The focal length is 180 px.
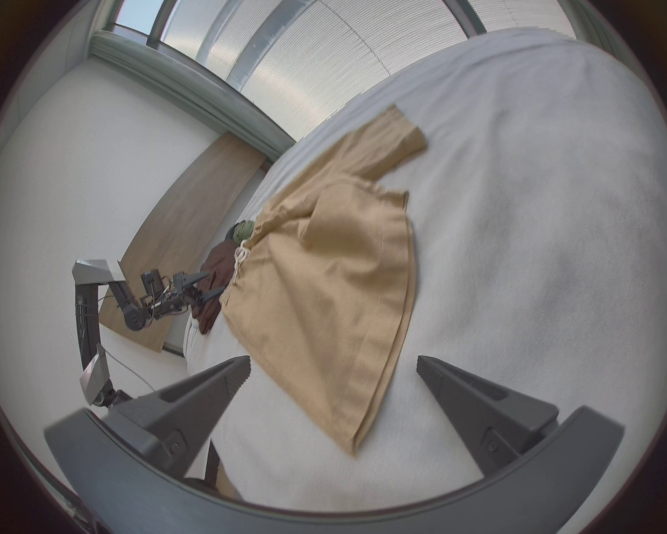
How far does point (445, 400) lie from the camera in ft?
0.202

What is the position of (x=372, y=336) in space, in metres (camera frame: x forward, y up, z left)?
(0.127, -0.051, -0.029)

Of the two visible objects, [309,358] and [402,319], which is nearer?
[402,319]

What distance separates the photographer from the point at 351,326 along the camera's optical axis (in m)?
0.141

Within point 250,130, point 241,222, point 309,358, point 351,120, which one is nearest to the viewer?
point 309,358

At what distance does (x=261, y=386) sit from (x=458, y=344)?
21.3cm

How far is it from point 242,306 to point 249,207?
712mm

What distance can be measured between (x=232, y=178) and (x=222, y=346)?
117.1 centimetres

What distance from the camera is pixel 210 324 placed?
0.449m

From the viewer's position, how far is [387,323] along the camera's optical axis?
0.124 metres

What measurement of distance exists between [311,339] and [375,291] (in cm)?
7.8

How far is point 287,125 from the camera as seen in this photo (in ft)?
3.662

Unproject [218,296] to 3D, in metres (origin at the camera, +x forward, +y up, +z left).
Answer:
(0.468, -0.085, 0.335)

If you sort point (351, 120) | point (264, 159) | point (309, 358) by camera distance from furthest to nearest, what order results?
1. point (264, 159)
2. point (351, 120)
3. point (309, 358)

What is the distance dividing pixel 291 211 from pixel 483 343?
0.980 ft

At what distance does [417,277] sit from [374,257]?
0.038m

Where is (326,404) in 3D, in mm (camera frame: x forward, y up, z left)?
(122, -109, 5)

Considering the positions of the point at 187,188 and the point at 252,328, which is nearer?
the point at 252,328

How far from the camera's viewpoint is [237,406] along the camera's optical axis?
0.198m

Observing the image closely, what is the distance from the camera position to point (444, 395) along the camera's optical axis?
0.205 ft

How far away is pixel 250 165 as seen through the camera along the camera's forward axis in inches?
46.15

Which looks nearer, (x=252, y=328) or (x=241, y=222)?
(x=252, y=328)

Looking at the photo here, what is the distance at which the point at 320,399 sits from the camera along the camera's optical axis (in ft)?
0.421
